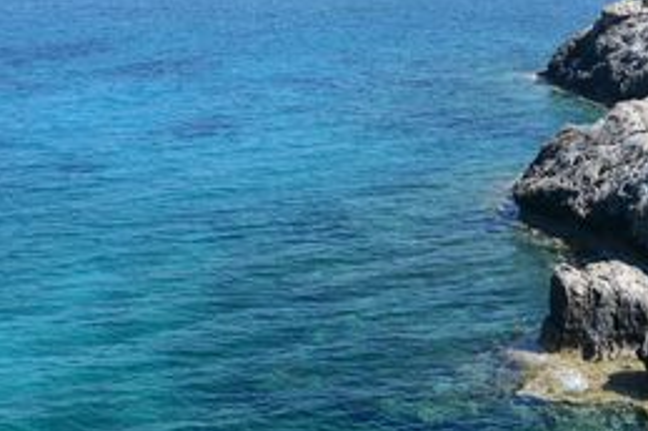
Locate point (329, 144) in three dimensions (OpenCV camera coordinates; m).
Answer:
(0.29, -3.68, 65.43)

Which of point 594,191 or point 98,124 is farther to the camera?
point 98,124

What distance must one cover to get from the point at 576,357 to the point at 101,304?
15340 millimetres

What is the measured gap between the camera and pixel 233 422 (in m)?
32.5

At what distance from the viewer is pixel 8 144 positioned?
63.8 metres

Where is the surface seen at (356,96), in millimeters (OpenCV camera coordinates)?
(2085, -7494, 79761)

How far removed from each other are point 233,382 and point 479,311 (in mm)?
9319

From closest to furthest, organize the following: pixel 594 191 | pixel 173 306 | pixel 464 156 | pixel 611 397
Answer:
pixel 611 397 → pixel 173 306 → pixel 594 191 → pixel 464 156

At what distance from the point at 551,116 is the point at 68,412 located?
156ft

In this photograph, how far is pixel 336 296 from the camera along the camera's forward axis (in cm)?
4172

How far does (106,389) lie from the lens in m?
34.4

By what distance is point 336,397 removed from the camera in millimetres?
33830

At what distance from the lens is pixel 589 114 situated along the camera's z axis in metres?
75.4

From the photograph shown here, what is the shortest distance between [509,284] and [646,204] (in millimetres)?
6430

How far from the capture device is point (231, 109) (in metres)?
75.3

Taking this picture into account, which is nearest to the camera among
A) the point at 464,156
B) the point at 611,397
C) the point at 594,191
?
the point at 611,397

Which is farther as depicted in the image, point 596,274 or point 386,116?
point 386,116

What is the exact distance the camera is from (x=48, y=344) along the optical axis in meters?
37.5

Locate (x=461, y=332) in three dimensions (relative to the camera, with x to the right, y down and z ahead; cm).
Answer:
(425, 360, 3861)

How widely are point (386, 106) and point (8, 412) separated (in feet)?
152

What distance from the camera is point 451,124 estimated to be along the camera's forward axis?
234 ft

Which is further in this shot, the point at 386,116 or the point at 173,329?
the point at 386,116

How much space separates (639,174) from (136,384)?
72.6ft
